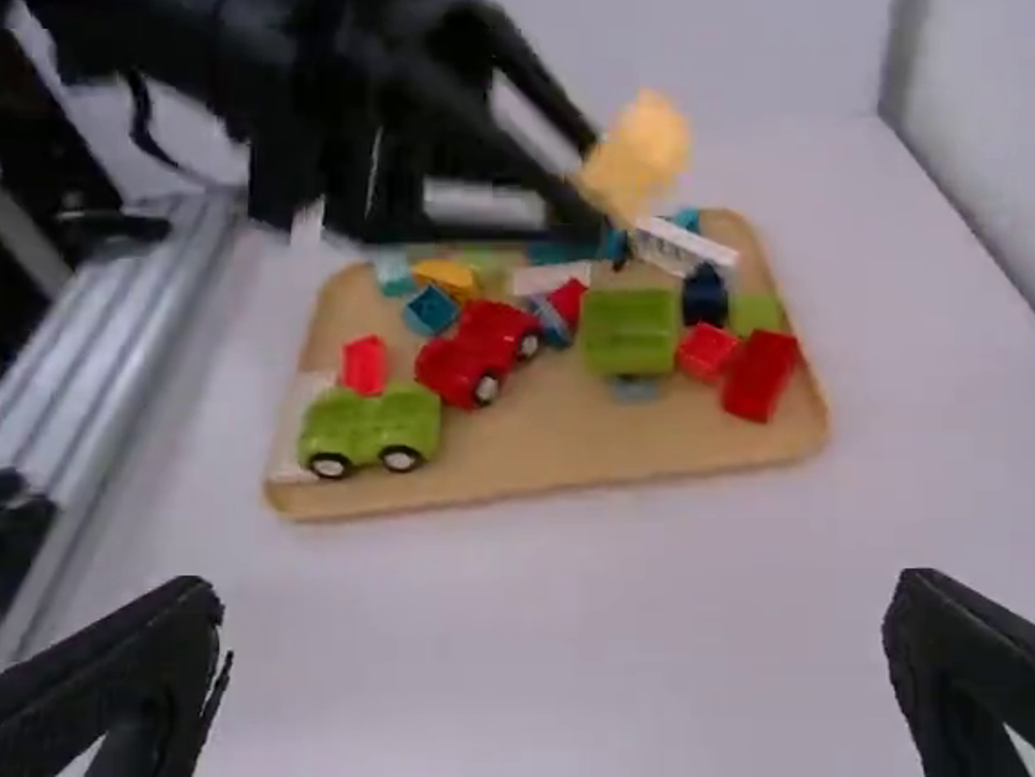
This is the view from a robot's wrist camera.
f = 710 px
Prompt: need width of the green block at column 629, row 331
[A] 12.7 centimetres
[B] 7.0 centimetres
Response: B

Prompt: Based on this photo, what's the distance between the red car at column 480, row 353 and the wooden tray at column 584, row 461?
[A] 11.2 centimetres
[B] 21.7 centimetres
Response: A

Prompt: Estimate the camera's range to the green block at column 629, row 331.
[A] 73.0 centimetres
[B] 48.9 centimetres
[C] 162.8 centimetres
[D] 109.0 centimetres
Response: B

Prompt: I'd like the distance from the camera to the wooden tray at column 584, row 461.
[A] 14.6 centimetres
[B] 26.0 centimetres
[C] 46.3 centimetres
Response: C

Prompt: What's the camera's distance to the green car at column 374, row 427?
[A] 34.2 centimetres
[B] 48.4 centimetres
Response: B

